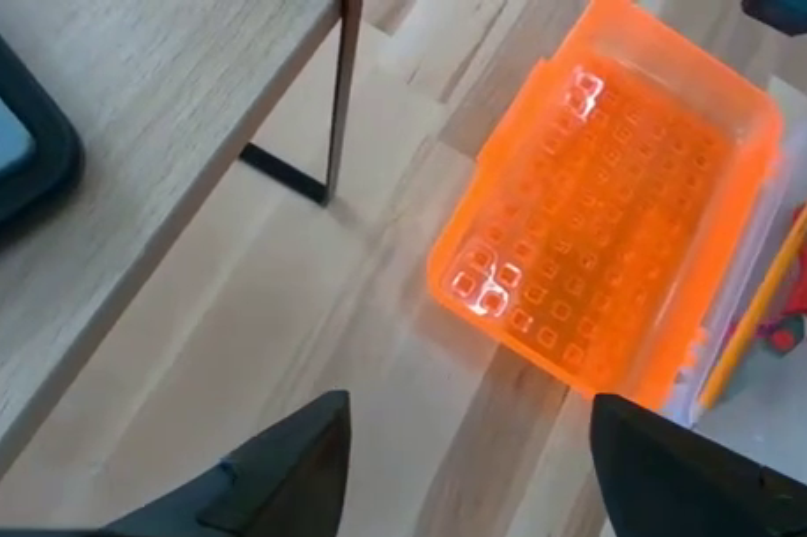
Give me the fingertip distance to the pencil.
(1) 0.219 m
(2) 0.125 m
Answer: 1
